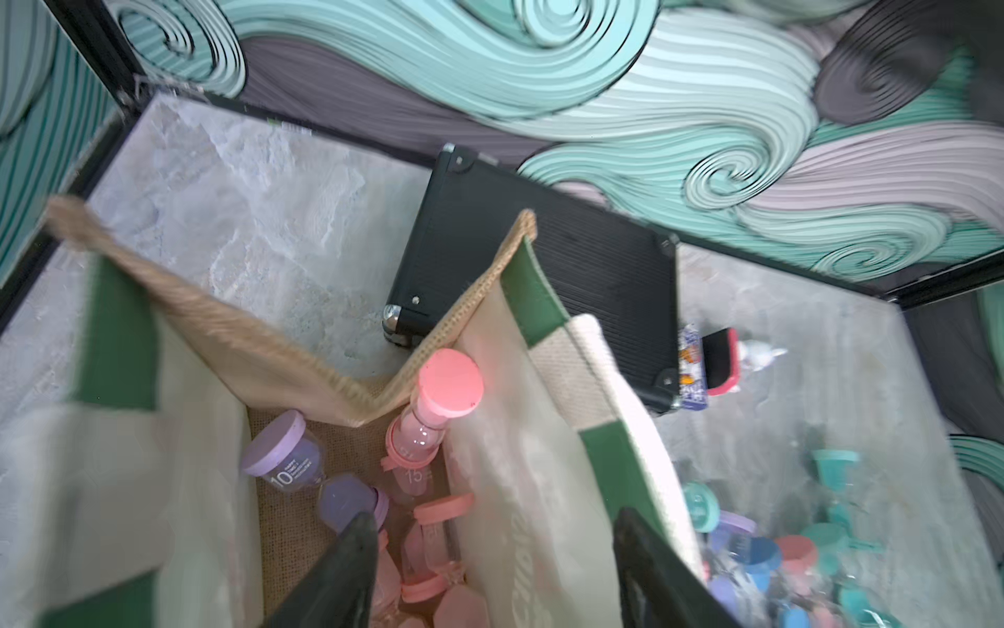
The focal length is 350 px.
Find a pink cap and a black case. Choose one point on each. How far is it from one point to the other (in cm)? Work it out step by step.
Pink cap: at (451, 384), depth ≈ 21.9 cm
Black case: at (608, 260), depth ≈ 38.6 cm
Gap across the image ≈ 18.1 cm
Depth gap = 38.6 − 21.9 = 16.7 cm
Straight-line distance = √(gap across the image² + depth gap²) = √(18.1² + 16.7²) = 24.6 cm
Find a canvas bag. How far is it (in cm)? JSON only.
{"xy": [214, 336], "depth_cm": 11.5}
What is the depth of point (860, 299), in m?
0.590
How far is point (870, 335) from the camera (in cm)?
56.4
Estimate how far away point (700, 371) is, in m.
0.423
